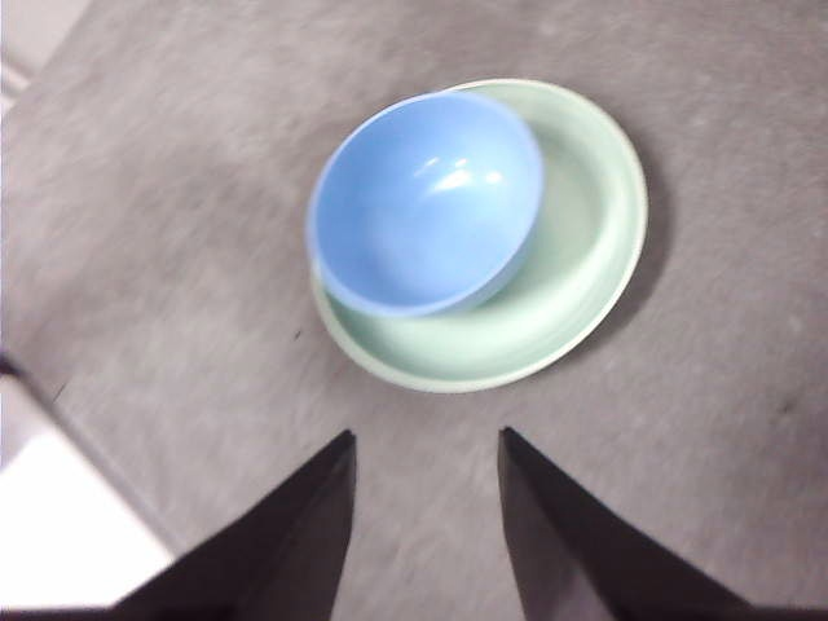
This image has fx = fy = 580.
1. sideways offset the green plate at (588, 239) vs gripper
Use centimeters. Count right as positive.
+9.0
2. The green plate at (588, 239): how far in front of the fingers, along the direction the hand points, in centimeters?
21.2
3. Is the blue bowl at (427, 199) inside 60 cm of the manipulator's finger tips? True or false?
true
